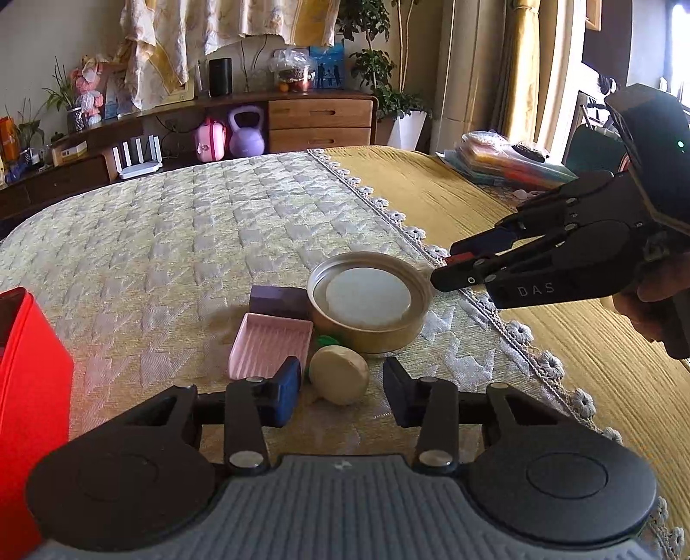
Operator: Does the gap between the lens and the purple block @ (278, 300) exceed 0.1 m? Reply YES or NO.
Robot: YES
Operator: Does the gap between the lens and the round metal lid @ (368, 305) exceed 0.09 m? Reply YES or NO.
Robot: YES
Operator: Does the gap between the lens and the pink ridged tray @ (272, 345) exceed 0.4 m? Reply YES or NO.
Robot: NO
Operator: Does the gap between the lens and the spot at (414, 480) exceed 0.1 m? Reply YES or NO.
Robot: NO
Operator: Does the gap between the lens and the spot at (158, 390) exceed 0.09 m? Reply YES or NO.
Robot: YES
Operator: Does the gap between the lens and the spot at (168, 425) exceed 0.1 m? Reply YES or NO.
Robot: NO
